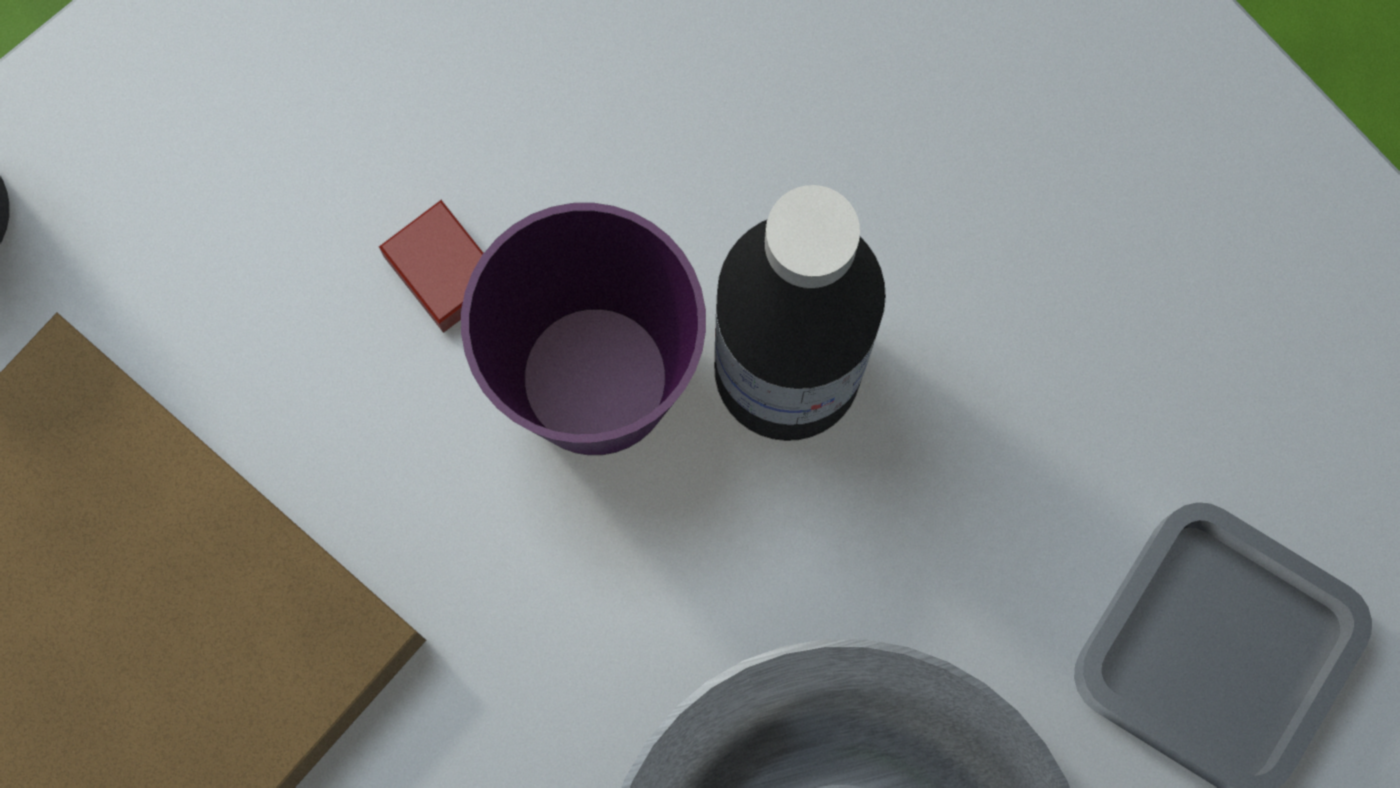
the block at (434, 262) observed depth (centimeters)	104.9
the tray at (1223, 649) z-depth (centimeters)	103.9
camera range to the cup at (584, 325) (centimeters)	106.1
